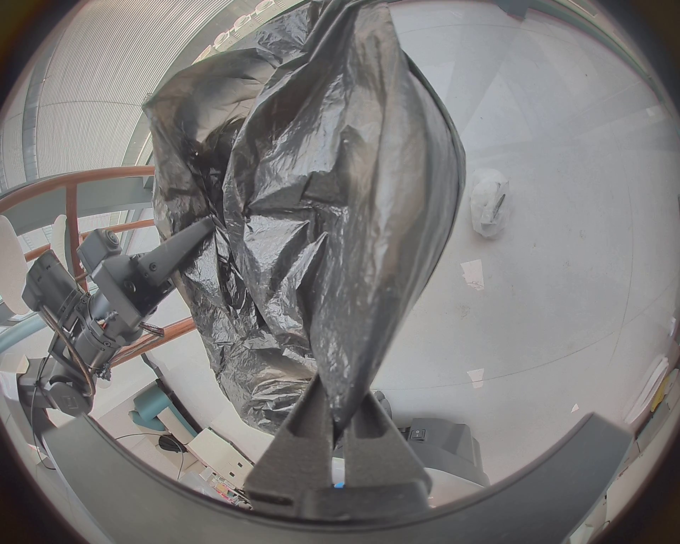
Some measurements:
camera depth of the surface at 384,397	41.3cm
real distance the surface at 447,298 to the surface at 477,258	9.1cm
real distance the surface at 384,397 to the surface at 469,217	45.4cm
